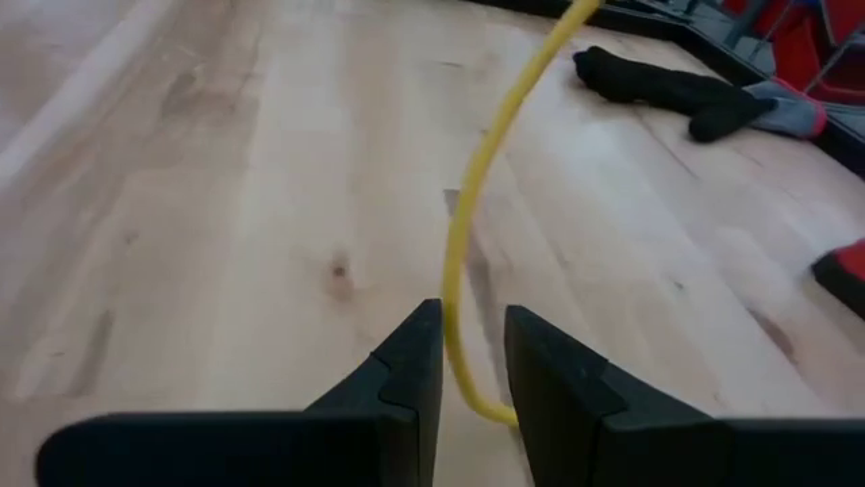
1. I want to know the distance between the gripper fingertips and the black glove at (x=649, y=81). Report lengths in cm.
33.1 centimetres.
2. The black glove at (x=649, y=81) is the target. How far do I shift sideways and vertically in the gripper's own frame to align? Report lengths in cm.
Right by 16.4 centimetres / up by 5.6 centimetres.
